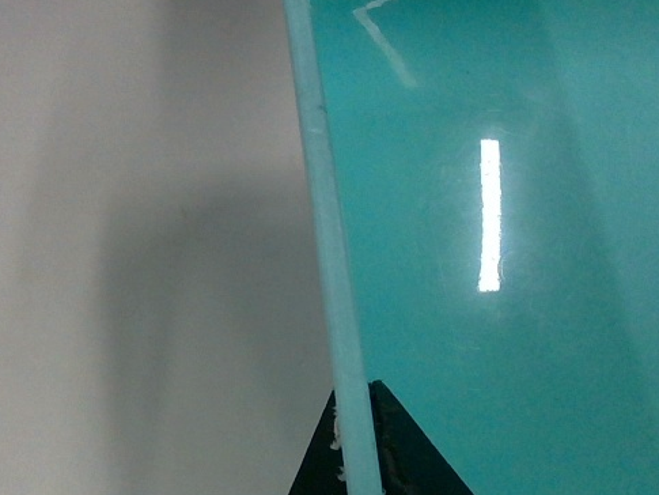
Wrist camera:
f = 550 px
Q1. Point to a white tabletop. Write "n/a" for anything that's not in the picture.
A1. (65, 283)

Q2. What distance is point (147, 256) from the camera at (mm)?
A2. Approximately 254 mm

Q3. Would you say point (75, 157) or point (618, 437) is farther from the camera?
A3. Point (75, 157)

